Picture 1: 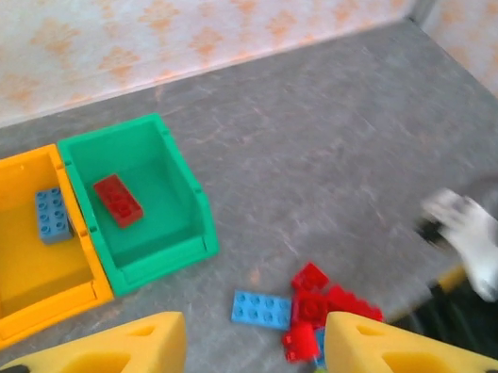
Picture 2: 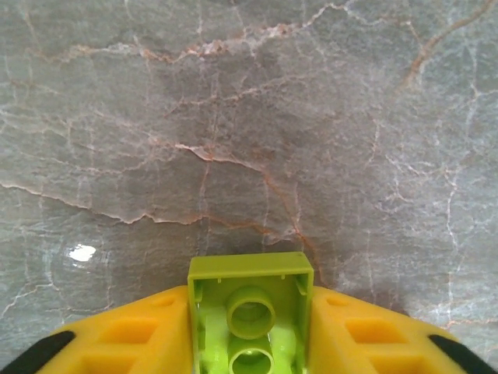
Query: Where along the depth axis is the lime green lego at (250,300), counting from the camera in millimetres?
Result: 77
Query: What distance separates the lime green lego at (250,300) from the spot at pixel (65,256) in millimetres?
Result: 54
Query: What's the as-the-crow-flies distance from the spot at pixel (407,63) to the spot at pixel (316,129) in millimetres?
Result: 29
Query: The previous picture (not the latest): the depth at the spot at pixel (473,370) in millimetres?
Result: 62
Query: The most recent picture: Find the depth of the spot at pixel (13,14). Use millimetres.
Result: 69
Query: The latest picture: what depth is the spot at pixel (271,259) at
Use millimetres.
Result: 82
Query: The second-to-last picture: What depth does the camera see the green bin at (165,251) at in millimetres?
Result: 395
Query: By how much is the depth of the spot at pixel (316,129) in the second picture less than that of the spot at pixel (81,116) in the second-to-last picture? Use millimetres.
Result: 457
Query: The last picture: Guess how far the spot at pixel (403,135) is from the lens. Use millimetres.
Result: 84
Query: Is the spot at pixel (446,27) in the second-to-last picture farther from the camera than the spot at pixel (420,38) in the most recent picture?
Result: Yes.
